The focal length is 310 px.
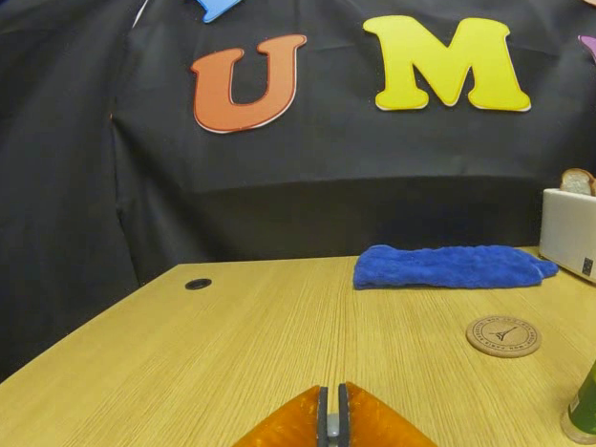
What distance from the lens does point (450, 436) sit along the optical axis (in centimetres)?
14.5

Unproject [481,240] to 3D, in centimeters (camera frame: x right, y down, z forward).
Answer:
(38.3, 2.9, 55.6)

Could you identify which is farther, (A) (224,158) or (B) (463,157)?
(A) (224,158)

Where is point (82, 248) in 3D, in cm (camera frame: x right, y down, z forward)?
(-57.2, 4.9, 65.9)

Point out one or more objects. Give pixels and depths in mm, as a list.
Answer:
- pale wood-grain table [179,361]: 290 mm
- cream toaster [590,234]: 314 mm
- round brown cork-like coaster [503,336]: 254 mm
- rumpled blue cloth [450,266]: 459 mm

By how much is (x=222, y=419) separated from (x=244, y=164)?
580 mm

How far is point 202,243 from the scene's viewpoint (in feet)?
2.432

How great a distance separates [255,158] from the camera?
66.2 centimetres

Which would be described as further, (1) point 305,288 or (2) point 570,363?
(1) point 305,288

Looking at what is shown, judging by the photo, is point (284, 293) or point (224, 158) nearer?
point (284, 293)

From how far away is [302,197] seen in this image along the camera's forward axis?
0.639 m

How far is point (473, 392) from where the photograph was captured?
187mm

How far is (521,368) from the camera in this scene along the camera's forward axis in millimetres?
198

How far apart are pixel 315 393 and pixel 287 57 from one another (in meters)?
0.744

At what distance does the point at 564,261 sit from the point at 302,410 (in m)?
0.543

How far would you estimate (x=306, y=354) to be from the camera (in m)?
0.293

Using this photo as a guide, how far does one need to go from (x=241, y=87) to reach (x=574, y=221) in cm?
76.2

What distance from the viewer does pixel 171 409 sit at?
20.7 centimetres
